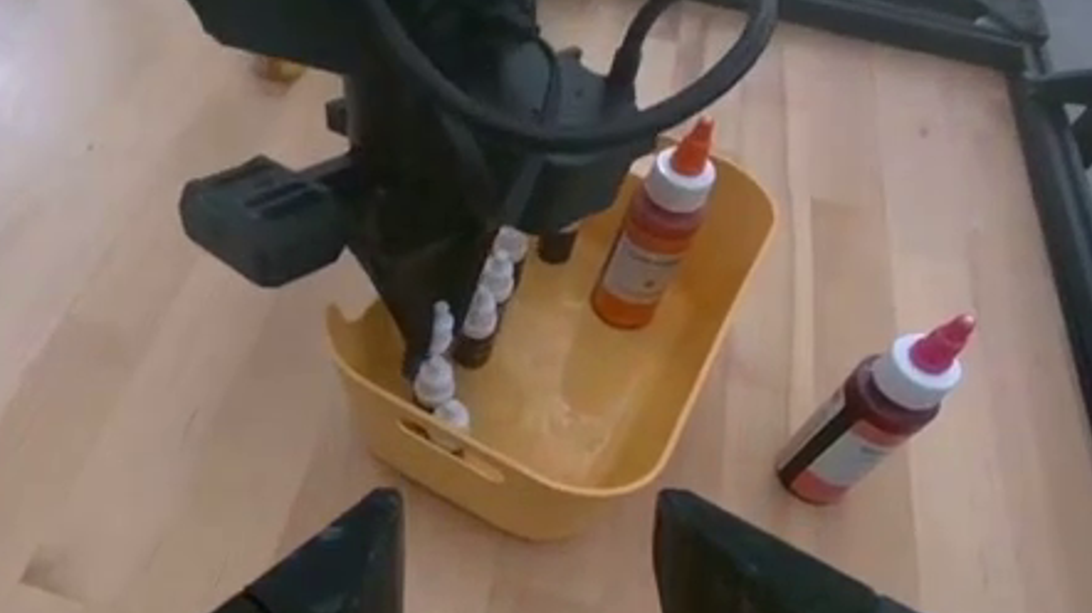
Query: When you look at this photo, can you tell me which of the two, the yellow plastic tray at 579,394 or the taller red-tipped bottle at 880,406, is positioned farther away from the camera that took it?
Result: the yellow plastic tray
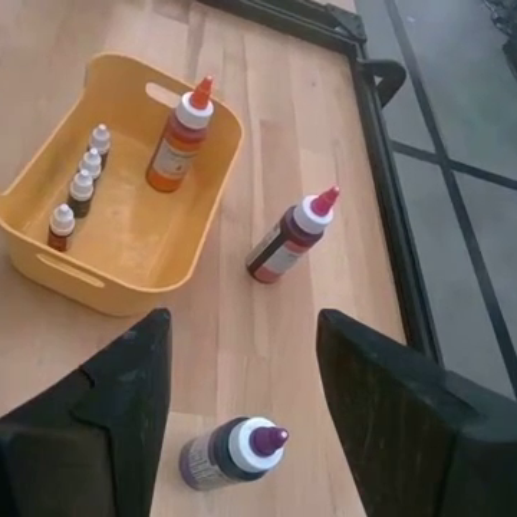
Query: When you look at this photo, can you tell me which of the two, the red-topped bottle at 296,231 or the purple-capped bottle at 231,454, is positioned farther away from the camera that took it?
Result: the red-topped bottle
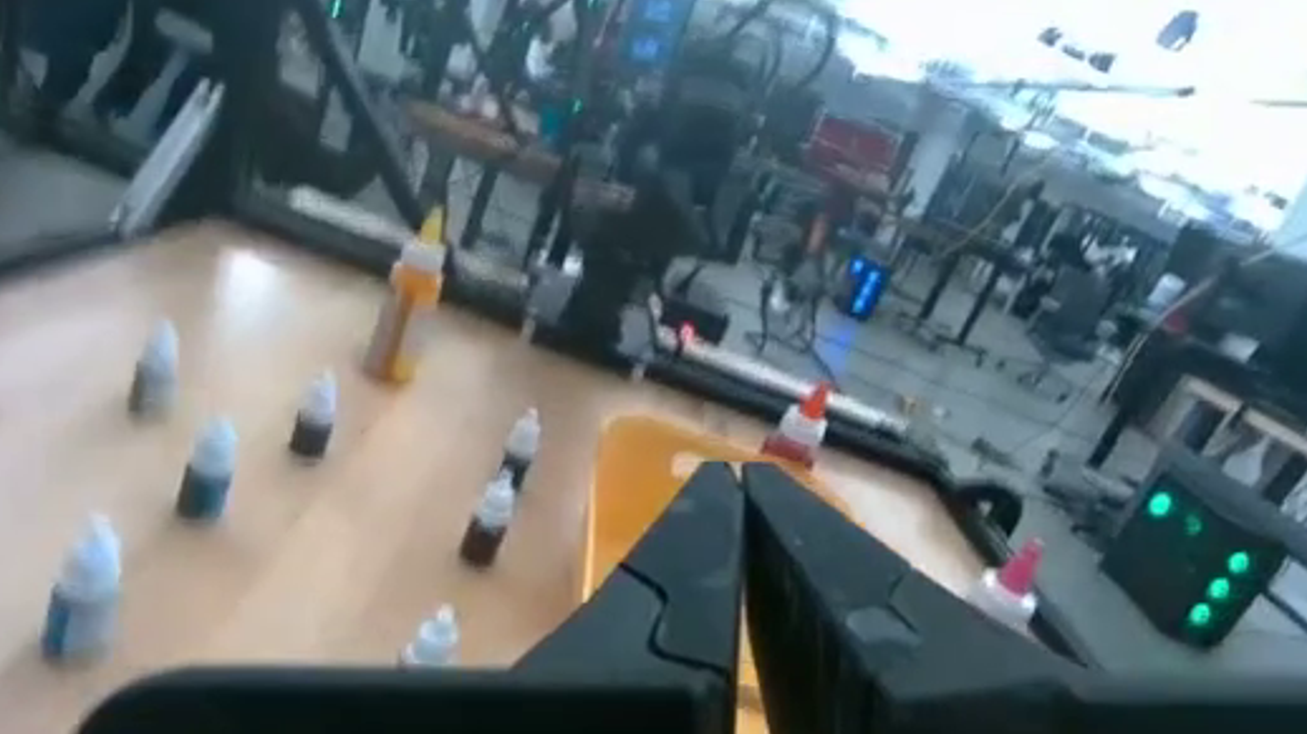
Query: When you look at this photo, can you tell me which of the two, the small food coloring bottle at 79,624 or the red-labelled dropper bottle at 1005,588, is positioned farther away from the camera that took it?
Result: the red-labelled dropper bottle
